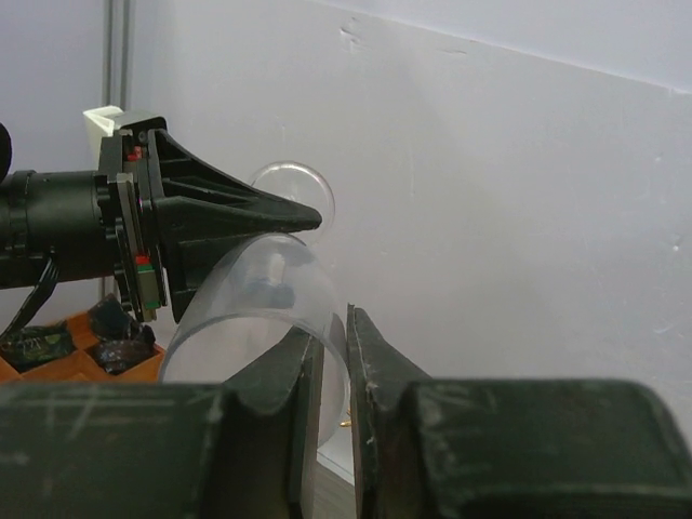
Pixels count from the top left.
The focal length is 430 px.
what's the real distance the point at (436, 329) to the point at (492, 156) 0.211m
distance camera the point at (214, 201) 0.220m
Which is closer: the point at (492, 156), the point at (436, 329)? The point at (492, 156)
How far is the point at (244, 158) from me, looking through this camera? 0.586m
When you look at this picture and think about how far things are from the camera, which would you say is nearer, the point at (382, 175) or the point at (240, 362)? The point at (240, 362)
Taking 0.26m as the threshold, is the point at (439, 370) beyond it from the camera? Yes
Give me the direct distance from the point at (244, 158) to the point at (240, 362). 0.479m
